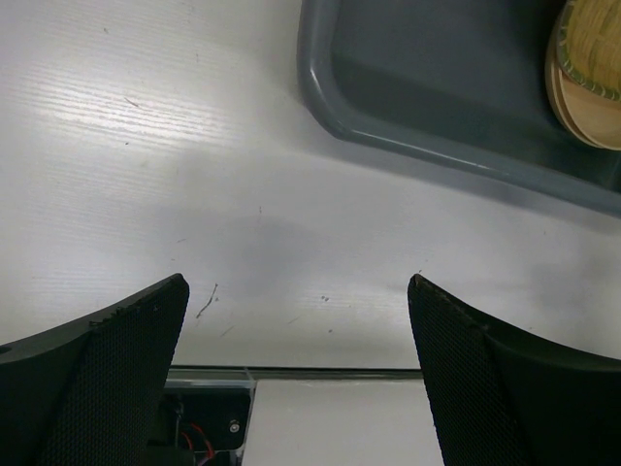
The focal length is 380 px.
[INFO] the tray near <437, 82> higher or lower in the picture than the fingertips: higher
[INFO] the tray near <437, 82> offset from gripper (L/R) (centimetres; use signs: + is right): +14
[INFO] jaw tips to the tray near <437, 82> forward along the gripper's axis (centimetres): 30
